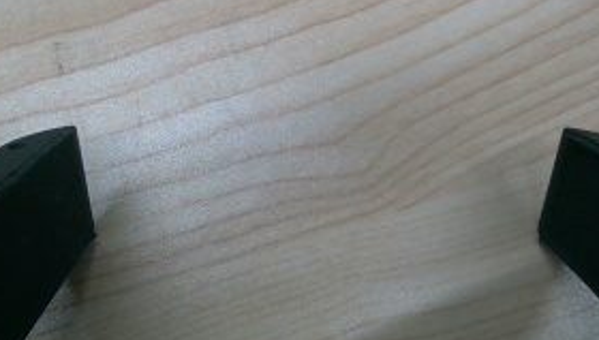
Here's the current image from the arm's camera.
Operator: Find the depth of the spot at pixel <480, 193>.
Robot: 11.4 cm, roughly.
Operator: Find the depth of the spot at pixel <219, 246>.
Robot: 10.7 cm, roughly.
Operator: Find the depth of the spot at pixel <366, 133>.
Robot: 11.6 cm, roughly.
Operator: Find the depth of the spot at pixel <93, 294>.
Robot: 10.3 cm, roughly.
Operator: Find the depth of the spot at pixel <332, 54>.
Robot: 11.8 cm, roughly.
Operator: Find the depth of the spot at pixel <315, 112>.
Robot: 11.4 cm, roughly.
